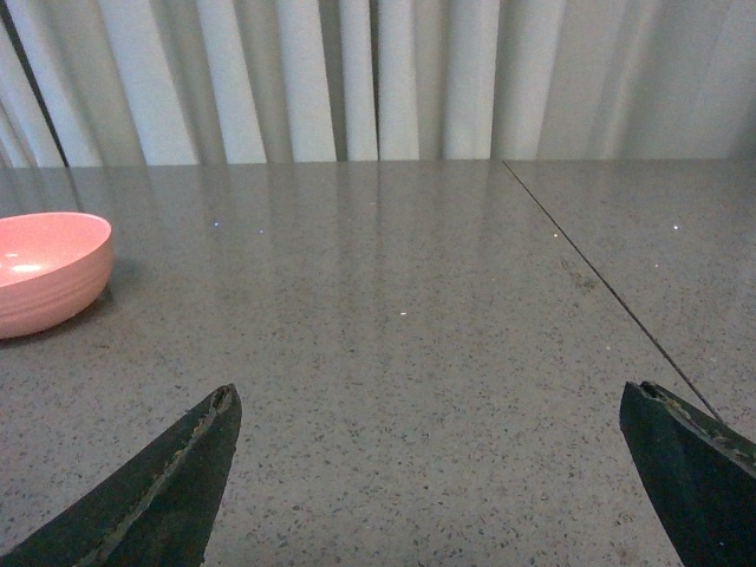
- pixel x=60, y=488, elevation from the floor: 0 millimeters
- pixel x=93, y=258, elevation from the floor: 52 millimeters
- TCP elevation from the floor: 128 millimeters
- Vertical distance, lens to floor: 198 millimeters
